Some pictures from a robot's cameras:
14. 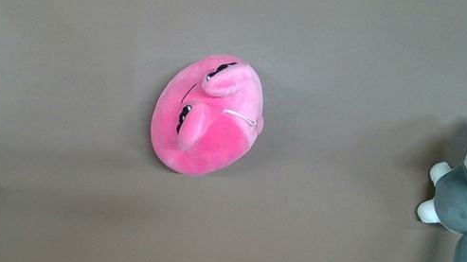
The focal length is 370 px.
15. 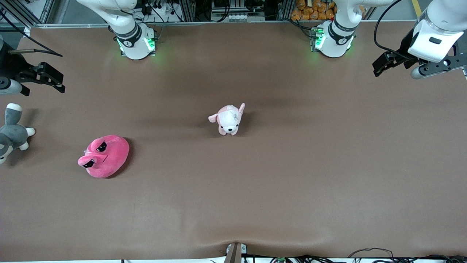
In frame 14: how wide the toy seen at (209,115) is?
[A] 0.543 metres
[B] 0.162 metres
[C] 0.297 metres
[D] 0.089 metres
B

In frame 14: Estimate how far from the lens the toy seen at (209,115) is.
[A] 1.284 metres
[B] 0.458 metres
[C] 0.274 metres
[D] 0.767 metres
B

